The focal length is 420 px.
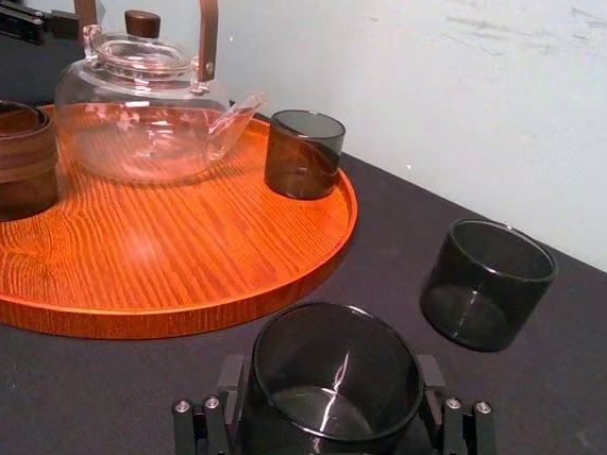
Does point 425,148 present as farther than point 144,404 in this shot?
Yes

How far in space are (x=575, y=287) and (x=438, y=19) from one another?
272mm

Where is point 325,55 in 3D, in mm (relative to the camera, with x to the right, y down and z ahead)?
(26, -199, 490)

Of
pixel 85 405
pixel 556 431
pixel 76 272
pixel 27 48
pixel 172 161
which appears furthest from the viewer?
pixel 27 48

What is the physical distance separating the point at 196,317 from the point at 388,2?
36.8 centimetres

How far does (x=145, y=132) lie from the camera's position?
1.060 ft

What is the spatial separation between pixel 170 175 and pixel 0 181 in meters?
0.11

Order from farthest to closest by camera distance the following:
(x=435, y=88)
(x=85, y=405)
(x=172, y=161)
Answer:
(x=435, y=88), (x=172, y=161), (x=85, y=405)

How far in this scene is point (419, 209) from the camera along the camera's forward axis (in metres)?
0.41

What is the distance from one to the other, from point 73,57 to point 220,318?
596 millimetres

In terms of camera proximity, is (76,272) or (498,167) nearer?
(76,272)

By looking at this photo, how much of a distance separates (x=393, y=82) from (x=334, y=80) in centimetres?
7.7

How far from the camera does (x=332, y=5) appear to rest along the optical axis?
464 mm

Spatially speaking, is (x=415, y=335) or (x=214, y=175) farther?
(x=214, y=175)

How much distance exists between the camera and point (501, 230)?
0.28 metres

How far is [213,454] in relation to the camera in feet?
0.45

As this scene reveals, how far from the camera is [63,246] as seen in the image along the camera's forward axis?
27.0 cm

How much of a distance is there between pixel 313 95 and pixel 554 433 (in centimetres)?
42.6

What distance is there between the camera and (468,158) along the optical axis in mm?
421

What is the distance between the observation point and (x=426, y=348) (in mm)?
250

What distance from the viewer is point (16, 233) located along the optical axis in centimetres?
27.2

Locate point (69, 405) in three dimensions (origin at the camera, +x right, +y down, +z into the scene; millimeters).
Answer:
(-105, 80, 186)

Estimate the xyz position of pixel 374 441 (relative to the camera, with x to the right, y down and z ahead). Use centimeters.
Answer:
(2.5, 7.6, 14.5)
